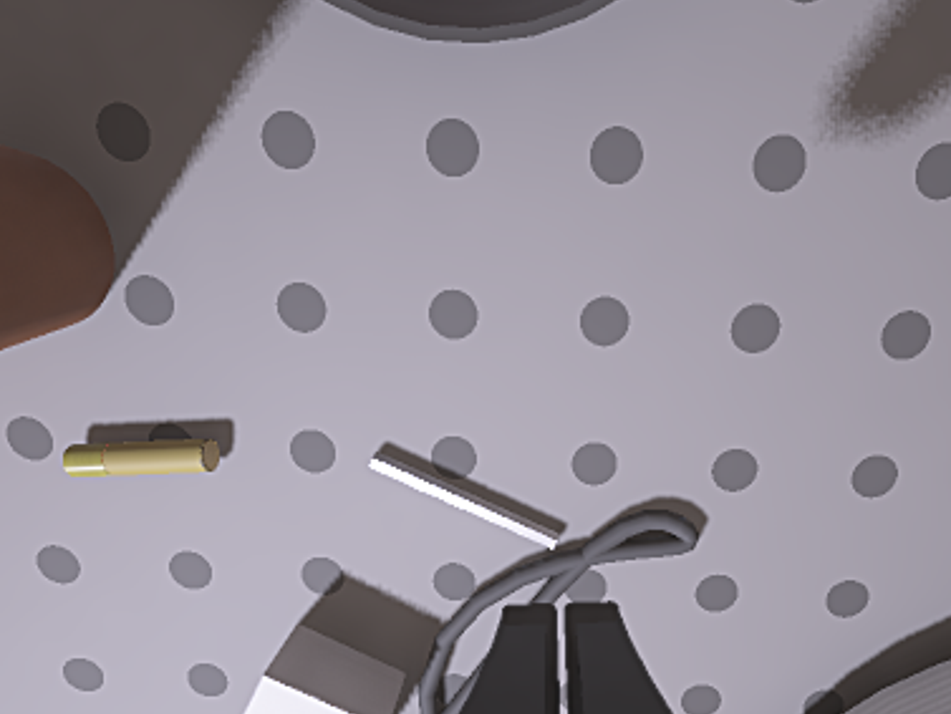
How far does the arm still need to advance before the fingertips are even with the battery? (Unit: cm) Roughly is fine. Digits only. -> 10
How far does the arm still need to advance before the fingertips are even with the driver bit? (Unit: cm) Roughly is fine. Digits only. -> 10
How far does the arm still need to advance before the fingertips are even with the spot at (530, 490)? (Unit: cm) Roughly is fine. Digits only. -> 11
